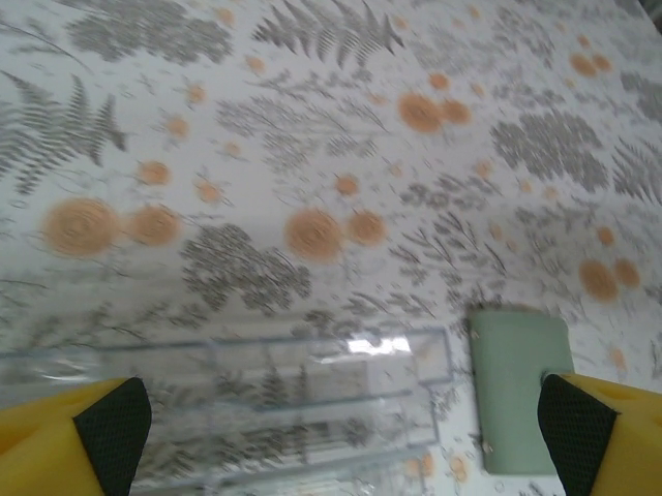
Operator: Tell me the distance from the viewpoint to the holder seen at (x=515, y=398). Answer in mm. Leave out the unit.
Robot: 272
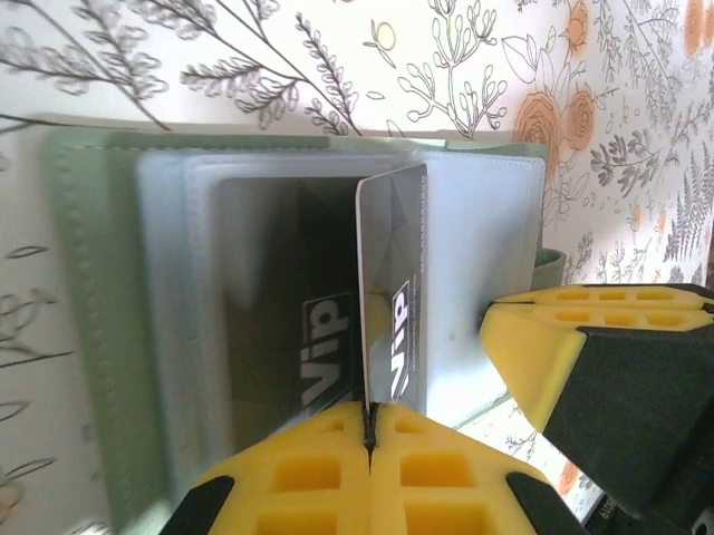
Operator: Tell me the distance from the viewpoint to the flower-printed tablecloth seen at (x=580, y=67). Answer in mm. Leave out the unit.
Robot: 191
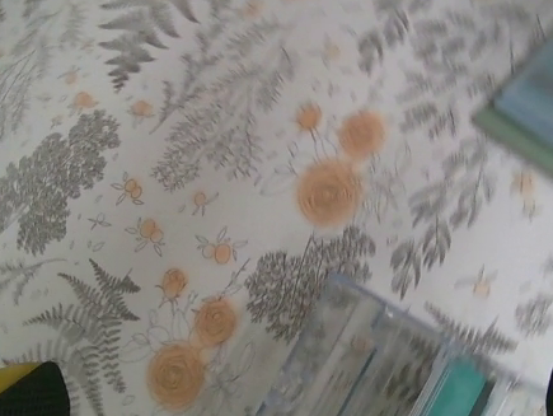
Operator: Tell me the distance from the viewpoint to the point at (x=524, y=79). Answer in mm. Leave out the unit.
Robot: 272
